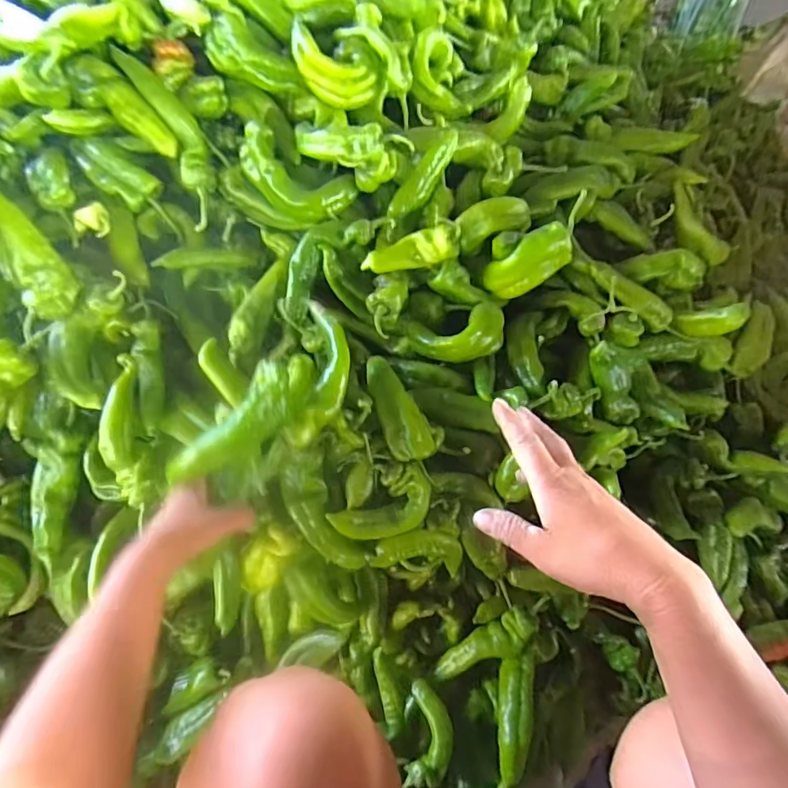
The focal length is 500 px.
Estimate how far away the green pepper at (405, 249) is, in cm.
62.8
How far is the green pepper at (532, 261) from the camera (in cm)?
63.6
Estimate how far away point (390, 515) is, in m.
0.54
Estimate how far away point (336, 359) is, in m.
0.56
